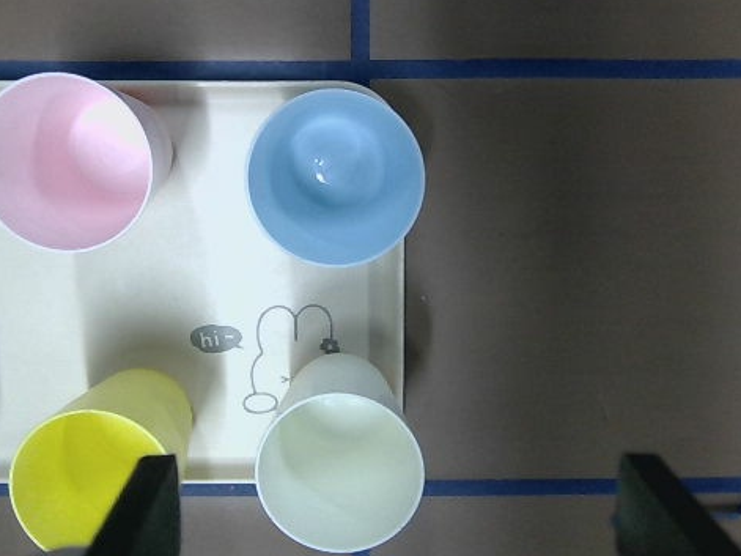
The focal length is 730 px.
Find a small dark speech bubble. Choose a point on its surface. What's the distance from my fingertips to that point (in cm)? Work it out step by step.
Where the fingertips would meet: at (404, 469), depth ≈ 16.0 cm
Small dark speech bubble: at (213, 339), depth ≈ 40.6 cm
Forward = object depth - fingertip depth = 40.6 - 16.0 = 24.6 cm
Right of the fingertips ≈ -8.8 cm
Down from the fingertips ≈ 1.6 cm
Distance = √(forward² + right² + down²) = √(24.6² + (-8.8)² + 1.6²) = 26.2 cm
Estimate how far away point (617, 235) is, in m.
0.400
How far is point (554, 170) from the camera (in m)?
0.394
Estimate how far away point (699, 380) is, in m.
0.414
